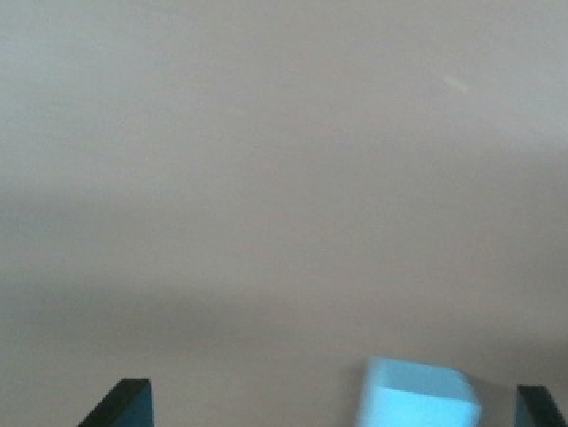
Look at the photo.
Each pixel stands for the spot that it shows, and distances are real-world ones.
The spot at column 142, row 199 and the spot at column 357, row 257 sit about 14.7 cm from each other.
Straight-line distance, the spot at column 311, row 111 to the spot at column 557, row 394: 25.5 cm.
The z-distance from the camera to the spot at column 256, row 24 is 40.5 cm.
